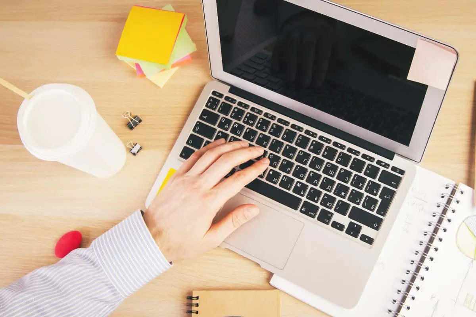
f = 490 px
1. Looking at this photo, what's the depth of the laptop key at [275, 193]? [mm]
656 mm
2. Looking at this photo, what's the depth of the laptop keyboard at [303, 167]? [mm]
654 mm
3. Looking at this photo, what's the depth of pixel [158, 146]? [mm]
708 mm
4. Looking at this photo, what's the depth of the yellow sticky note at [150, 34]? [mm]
716 mm
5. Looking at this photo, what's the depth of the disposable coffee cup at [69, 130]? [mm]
583 mm
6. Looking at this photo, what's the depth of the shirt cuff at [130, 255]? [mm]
621 mm
